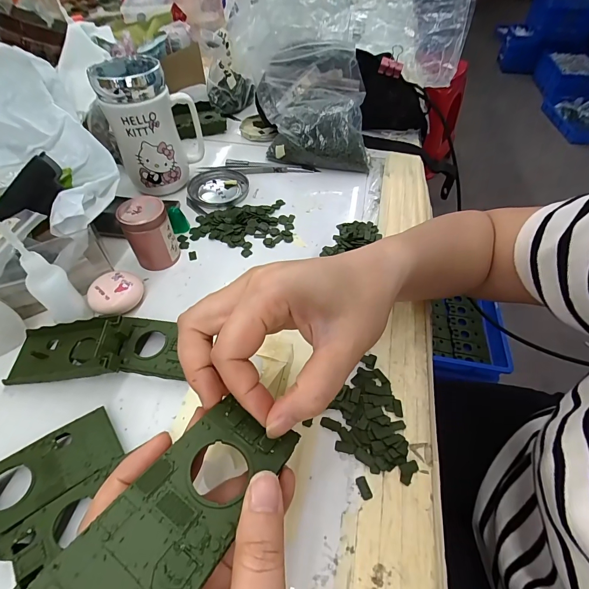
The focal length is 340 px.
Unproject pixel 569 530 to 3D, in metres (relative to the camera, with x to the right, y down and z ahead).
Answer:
(0.170, 0.146, 0.207)

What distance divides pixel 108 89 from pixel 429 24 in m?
0.57

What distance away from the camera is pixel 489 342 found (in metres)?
0.92

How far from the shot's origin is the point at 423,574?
8.08 inches

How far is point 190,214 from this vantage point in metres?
0.42

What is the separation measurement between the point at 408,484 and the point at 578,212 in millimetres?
237

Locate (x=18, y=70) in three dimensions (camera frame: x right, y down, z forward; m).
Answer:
(-0.282, -0.228, 0.343)

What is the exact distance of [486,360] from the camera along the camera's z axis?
98.5cm

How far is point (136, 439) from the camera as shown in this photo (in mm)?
256

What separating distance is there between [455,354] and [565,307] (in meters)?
0.81

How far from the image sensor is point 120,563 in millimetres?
118

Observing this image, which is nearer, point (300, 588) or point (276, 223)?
point (300, 588)

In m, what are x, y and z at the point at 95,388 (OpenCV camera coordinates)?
(-0.165, 0.078, 0.277)

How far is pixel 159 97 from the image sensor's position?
368 millimetres

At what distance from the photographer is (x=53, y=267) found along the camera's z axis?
0.924 ft

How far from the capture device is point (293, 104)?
1.607ft

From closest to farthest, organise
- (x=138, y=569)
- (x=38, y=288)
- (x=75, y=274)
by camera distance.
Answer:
(x=138, y=569) < (x=38, y=288) < (x=75, y=274)

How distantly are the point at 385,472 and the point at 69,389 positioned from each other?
0.849 feet

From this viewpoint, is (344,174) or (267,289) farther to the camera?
(344,174)

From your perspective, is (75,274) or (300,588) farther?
(75,274)

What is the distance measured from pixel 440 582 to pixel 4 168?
0.47 meters

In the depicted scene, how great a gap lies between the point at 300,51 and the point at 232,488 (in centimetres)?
50.3

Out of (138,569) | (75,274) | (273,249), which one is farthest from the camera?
(273,249)
